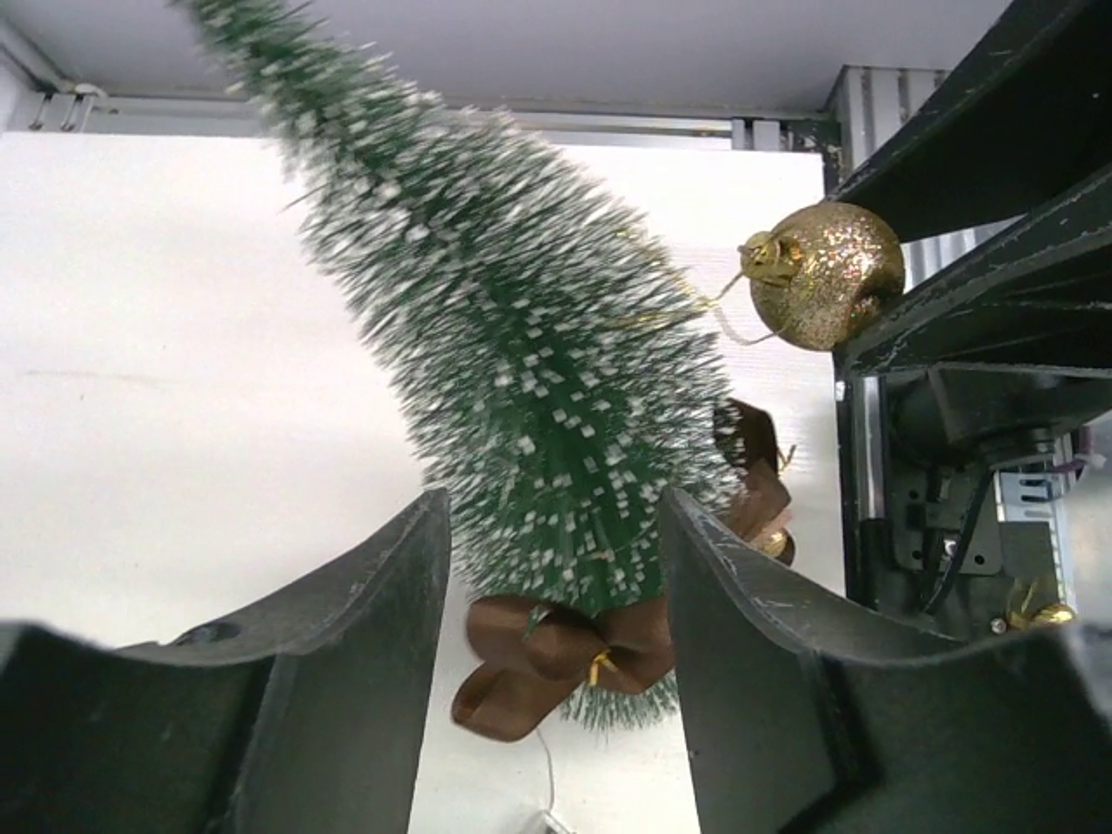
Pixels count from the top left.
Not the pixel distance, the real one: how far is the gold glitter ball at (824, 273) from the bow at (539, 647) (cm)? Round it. It comes to 12 centimetres.
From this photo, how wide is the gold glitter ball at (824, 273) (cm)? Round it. 4 centimetres
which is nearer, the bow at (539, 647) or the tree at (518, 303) Pretty sure it's the tree.
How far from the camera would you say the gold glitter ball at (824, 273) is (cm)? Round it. About 16 centimetres.
